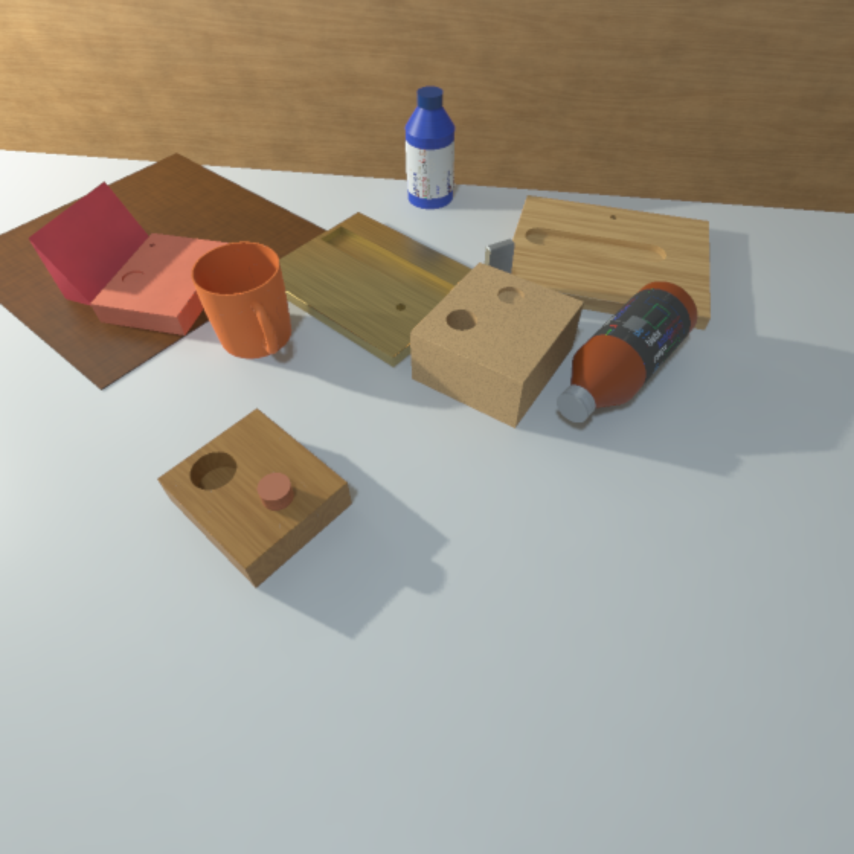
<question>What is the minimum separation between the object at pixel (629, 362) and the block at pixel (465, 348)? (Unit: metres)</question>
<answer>0.015</answer>
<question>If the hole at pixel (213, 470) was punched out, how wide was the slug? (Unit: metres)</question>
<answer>0.036</answer>
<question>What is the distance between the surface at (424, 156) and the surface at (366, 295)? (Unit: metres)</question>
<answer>0.204</answer>
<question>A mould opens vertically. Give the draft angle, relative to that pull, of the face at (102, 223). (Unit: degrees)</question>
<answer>26</answer>
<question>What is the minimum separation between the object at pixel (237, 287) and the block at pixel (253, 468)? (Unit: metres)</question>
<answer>0.069</answer>
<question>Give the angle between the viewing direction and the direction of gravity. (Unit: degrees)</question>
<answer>38</answer>
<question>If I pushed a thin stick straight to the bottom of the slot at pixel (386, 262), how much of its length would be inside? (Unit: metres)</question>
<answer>0.008</answer>
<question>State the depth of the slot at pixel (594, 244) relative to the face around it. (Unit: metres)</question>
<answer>0.008</answer>
